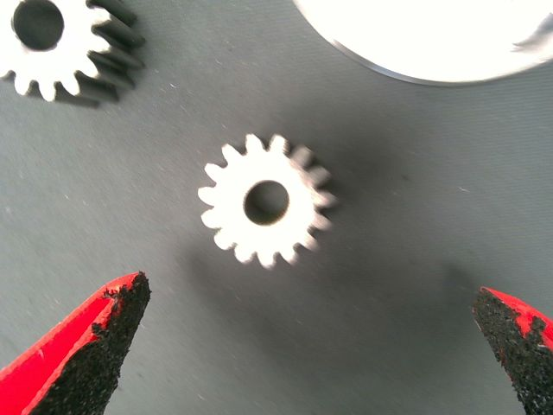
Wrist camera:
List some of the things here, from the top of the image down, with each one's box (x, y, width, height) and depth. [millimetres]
1. silver metal gear: [0, 0, 143, 101], 99 mm
2. shiny metal disc: [295, 0, 258, 84], 111 mm
3. silver metal gear: [198, 134, 137, 135], 105 mm

